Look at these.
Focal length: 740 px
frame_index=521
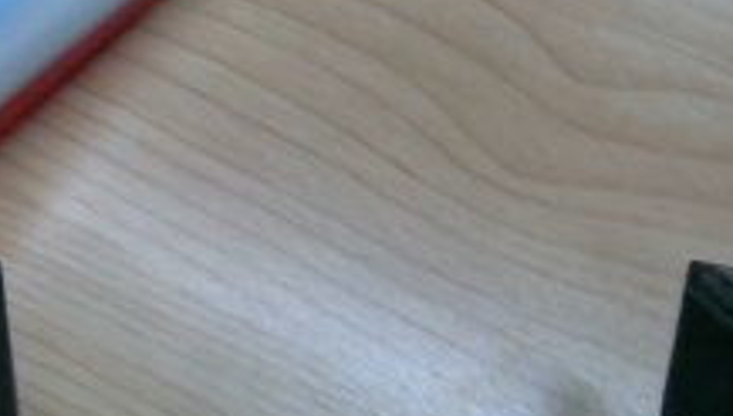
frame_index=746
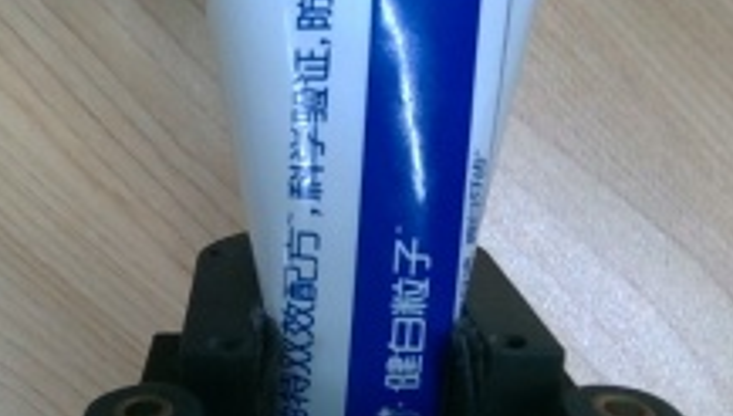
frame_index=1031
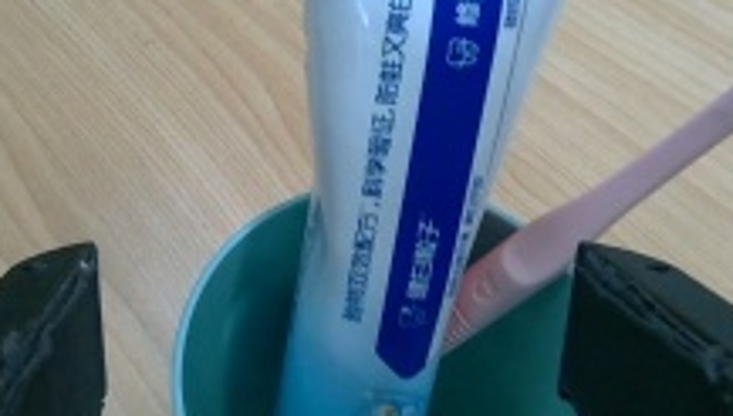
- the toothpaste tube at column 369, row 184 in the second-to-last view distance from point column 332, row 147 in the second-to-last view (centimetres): 0.5
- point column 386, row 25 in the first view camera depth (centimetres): 15.6
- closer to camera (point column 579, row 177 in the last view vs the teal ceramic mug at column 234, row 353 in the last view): teal ceramic mug at column 234, row 353 in the last view
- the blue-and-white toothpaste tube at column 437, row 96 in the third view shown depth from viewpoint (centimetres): 12.2
